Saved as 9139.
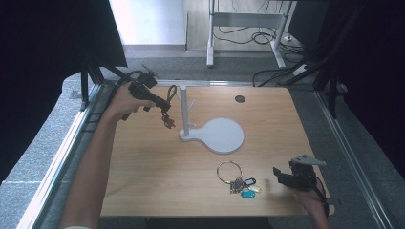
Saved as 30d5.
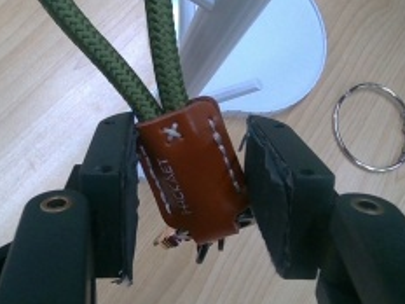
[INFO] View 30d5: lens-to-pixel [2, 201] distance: 25.8 centimetres
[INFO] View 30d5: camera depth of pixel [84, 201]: 7.3 centimetres
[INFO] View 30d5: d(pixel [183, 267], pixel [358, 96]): 23.8 centimetres
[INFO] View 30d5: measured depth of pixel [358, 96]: 38.5 centimetres
